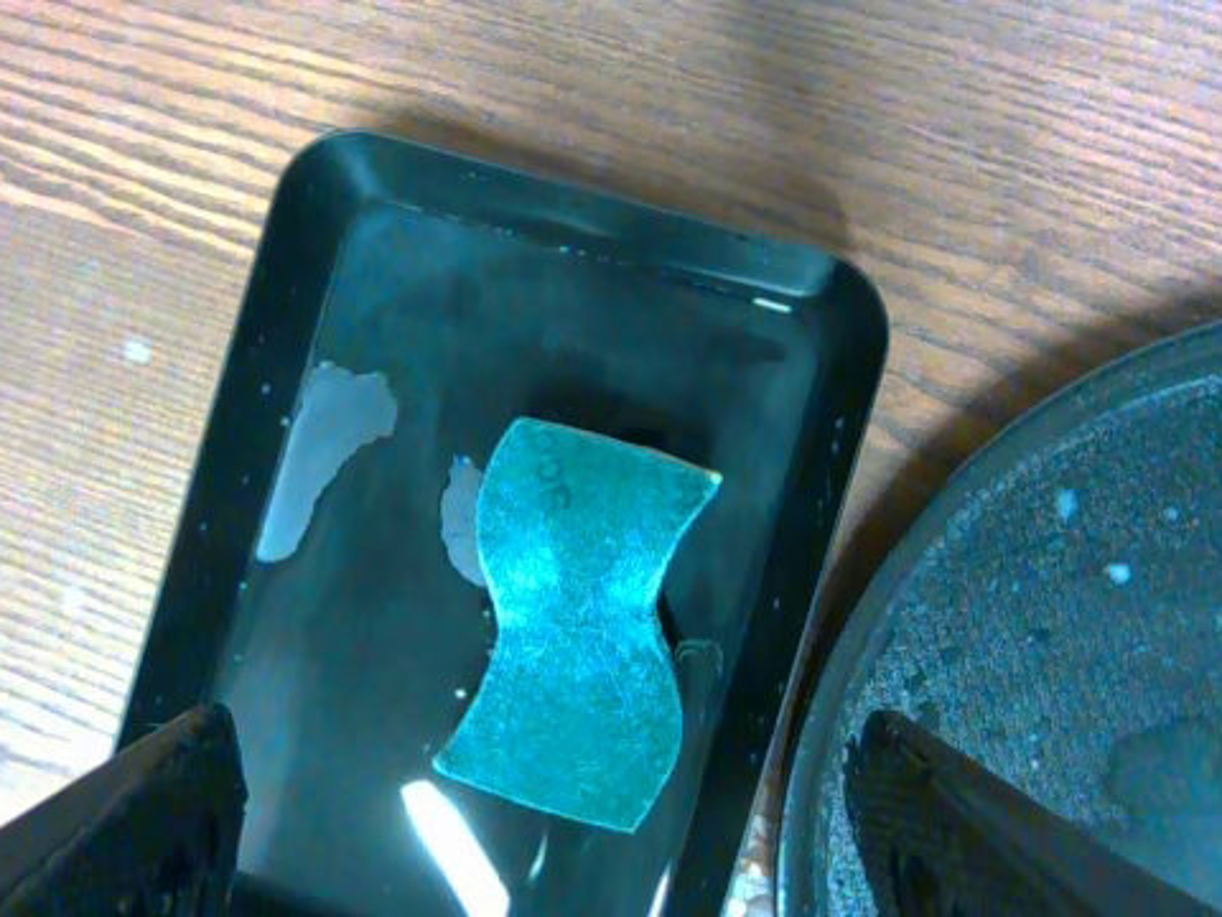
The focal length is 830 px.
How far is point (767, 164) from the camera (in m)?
0.280
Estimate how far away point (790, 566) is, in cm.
26.4
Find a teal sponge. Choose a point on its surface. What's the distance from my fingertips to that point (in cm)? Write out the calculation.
Where the fingertips would meet: pixel (538, 752), depth: about 9.5 cm
Teal sponge: pixel (579, 625), depth: about 24.8 cm
Ahead = object depth - fingertip depth = 24.8 - 9.5 = 15.3 cm
Right of the fingertips: about 1.1 cm
Down from the fingertips: about 1.6 cm
Distance = sqrt(ahead^2 + right^2 + down^2) = sqrt(15.3^2 + 1.1^2 + 1.6^2) = 15.4 cm
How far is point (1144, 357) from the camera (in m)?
0.254
